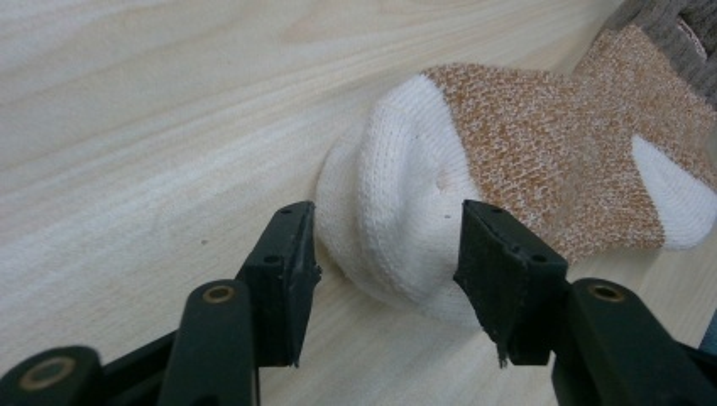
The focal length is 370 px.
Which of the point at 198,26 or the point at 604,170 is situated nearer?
the point at 198,26

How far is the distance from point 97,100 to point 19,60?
0.88 inches

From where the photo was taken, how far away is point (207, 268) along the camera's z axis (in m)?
0.114

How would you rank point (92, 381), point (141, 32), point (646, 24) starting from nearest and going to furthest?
point (92, 381), point (141, 32), point (646, 24)

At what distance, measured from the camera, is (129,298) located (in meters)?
0.104

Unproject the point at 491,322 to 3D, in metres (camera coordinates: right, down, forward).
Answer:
(0.030, 0.027, 0.082)

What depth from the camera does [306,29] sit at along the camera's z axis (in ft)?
0.514

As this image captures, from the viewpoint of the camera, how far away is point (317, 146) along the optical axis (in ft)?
0.468

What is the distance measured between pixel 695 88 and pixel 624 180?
5.35 inches

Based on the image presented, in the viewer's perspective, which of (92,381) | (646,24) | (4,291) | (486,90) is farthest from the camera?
(646,24)

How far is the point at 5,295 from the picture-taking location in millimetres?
93

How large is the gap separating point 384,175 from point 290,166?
0.047m

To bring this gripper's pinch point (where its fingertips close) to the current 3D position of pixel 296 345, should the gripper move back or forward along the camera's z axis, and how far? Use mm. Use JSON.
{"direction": "back", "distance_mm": 38}

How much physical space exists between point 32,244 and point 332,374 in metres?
0.094

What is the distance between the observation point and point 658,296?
0.206 m

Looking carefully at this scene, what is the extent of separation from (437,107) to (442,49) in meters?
0.061

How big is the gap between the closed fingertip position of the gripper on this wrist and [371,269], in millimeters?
16

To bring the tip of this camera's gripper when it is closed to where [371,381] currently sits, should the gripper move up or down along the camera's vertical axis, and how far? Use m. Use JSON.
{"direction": "down", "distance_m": 0.053}

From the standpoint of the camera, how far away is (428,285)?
0.106 metres

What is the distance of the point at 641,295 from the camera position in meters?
0.199

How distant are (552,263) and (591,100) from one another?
7.04 inches

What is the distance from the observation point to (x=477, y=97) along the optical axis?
163 mm

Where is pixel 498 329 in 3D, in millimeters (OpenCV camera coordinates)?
(30, 27, 79)

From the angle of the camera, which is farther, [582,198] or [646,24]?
[646,24]

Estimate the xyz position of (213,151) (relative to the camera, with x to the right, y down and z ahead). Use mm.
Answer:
(-50, -18, 125)

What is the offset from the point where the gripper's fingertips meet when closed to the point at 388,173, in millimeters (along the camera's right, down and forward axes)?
(-1, -16, -11)

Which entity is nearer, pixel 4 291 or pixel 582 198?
pixel 4 291
